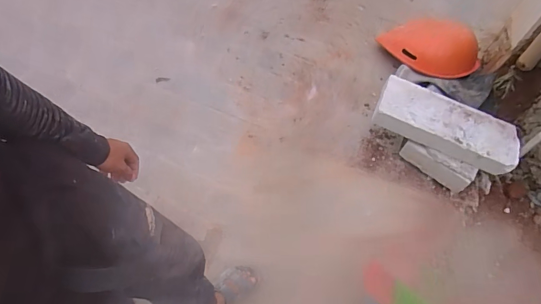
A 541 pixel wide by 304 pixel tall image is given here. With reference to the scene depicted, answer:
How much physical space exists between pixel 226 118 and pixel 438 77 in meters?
0.983

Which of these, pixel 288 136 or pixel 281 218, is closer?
pixel 281 218

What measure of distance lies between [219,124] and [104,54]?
717 mm

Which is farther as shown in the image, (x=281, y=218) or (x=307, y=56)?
(x=307, y=56)

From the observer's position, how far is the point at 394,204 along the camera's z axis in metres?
1.447

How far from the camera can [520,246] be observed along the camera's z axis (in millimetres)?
1419

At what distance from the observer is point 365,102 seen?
67.47 inches

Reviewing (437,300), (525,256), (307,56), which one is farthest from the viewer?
(307,56)

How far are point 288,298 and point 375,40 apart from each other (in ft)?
4.465

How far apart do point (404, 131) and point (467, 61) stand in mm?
559

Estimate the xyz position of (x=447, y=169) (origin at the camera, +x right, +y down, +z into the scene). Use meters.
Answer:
(0.669, 0.067, 1.414)

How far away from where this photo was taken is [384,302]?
103.9 centimetres

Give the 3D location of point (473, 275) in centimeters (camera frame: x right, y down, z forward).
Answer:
(70.5, 42.9, 129.9)

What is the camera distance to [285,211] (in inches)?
57.28

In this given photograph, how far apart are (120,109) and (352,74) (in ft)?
3.572

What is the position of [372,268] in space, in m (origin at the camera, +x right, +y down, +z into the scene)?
(0.301, 0.347, 1.108)

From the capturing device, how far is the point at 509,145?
133.7 centimetres

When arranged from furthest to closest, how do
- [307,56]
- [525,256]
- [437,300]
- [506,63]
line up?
[307,56]
[506,63]
[525,256]
[437,300]

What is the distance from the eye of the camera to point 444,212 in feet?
4.665

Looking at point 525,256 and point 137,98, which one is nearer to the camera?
point 525,256

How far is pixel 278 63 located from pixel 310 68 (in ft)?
0.523

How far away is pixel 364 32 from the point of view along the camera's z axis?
76.99 inches

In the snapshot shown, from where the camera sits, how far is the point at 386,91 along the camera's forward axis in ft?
4.628
